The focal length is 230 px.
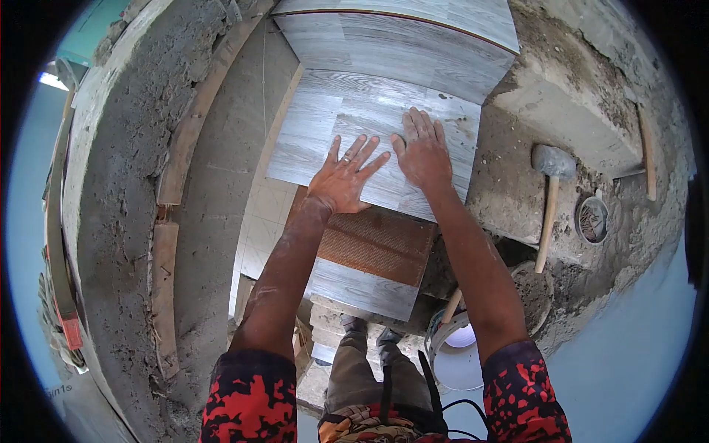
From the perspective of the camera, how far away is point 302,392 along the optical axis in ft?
6.966

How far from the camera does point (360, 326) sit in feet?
3.640

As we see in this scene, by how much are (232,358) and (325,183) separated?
1.023ft

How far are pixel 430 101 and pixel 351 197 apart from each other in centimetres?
25.5

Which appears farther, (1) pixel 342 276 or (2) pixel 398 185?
(1) pixel 342 276

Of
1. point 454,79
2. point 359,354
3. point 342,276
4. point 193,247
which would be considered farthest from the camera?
point 359,354

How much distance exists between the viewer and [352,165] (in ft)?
1.289

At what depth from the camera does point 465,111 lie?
14.84 inches

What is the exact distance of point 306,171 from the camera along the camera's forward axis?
43.0 centimetres

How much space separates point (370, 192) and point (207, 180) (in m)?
0.284

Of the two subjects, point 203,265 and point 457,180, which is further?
point 457,180

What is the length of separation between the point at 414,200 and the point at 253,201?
3311mm

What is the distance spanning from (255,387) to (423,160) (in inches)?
15.15

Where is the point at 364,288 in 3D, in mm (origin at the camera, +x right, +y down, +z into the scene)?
(26, 152, 589)

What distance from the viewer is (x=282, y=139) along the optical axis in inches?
17.19

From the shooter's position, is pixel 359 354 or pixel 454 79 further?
pixel 359 354

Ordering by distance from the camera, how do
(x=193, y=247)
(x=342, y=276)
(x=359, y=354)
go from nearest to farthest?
(x=193, y=247), (x=342, y=276), (x=359, y=354)

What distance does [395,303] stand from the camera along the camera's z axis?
57.8 centimetres

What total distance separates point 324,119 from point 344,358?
715 mm

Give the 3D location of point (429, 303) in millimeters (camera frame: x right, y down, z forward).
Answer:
(316, 308, 903)

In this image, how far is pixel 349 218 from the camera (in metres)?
0.615

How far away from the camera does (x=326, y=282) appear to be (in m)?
0.598

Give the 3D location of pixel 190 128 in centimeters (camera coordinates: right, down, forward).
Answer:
(-19.6, -12.2, 19.8)
